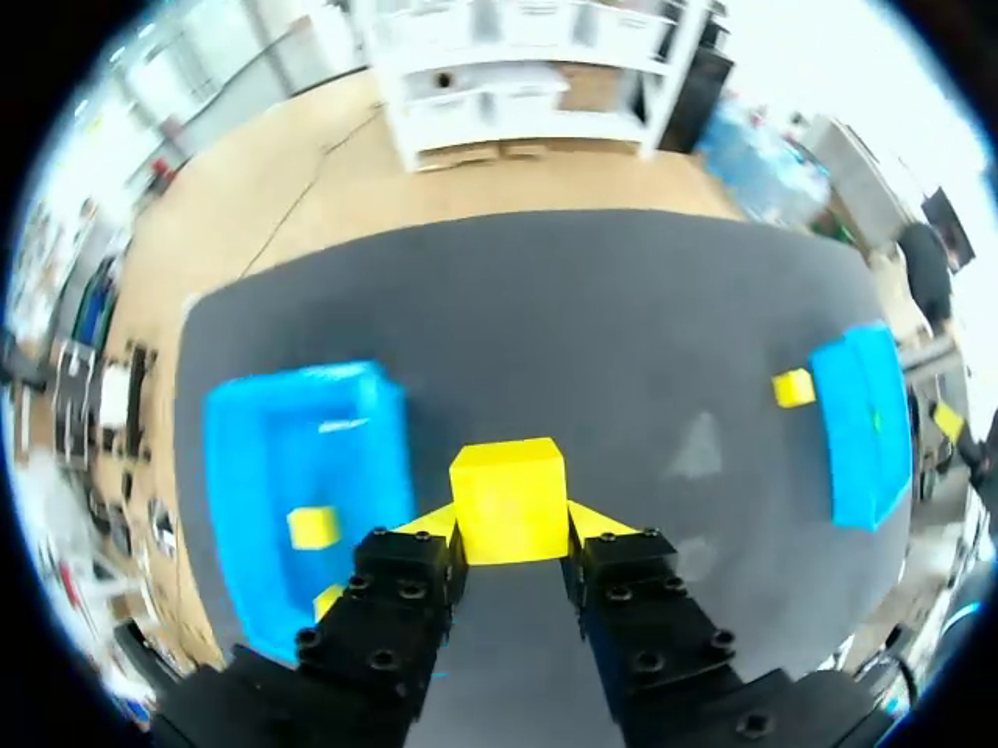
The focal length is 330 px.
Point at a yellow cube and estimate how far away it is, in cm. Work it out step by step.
Position in the image: (507, 483)
Opposite edges: (456, 507), (565, 496)
Size in pixels = sqrt((565 - 456)^2 + (507 - 496)^2) = 110 px
Physical size: about 3.5 cm
Depth = focal length * physical size / size in pixels = 330 * 3.5 / 110 = 10.5 cm
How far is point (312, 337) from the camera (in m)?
0.266
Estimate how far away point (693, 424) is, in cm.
26.0
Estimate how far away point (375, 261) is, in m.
0.285
